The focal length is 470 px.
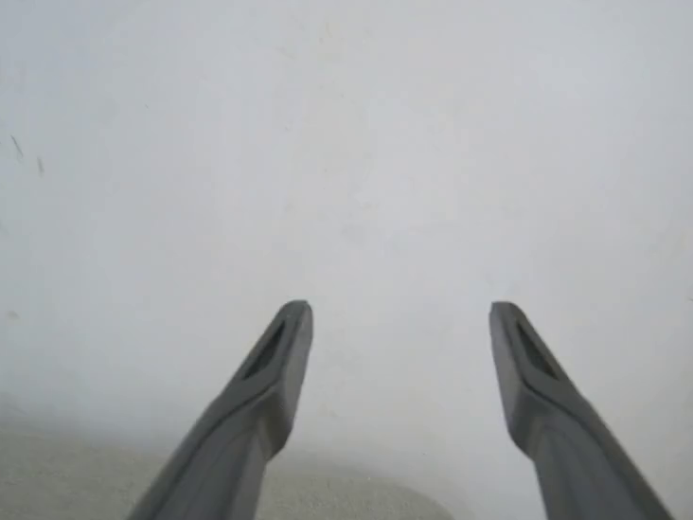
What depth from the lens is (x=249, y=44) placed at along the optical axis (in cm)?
38.4

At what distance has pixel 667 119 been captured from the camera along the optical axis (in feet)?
1.31

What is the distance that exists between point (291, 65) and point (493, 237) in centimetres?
23.6

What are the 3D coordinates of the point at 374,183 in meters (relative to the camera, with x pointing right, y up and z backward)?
(0.025, 0.068, -0.418)

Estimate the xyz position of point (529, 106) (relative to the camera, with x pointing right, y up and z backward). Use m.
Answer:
(0.161, 0.135, -0.394)

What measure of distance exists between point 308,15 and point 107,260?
27.7 centimetres

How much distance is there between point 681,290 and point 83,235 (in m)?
0.59

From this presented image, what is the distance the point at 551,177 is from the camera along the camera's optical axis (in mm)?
418

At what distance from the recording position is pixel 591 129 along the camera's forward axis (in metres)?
0.40

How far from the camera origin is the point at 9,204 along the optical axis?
42.9cm

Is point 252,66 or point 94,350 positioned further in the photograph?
point 94,350

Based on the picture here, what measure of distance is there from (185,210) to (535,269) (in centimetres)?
33.4

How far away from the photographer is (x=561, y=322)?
47.4cm

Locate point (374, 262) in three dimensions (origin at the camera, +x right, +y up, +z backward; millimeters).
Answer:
(27, -3, -445)

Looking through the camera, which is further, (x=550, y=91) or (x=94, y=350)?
(x=94, y=350)

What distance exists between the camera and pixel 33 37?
385 millimetres

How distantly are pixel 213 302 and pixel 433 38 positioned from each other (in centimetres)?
30.7

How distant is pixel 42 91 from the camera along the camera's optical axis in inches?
15.70

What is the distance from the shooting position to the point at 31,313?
46.4 cm

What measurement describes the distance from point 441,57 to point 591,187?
188 millimetres
